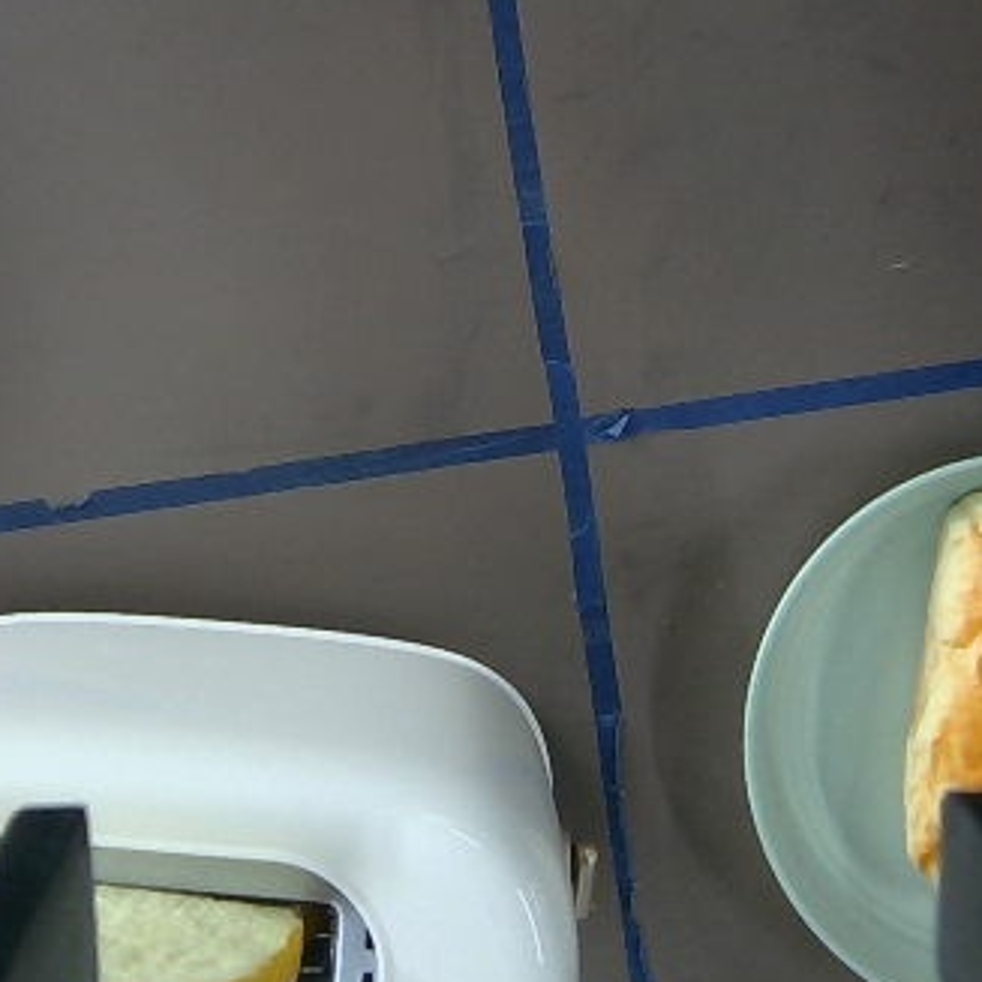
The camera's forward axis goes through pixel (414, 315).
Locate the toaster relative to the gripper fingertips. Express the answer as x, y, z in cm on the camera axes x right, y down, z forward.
(-2.9, 5.7, 19.4)
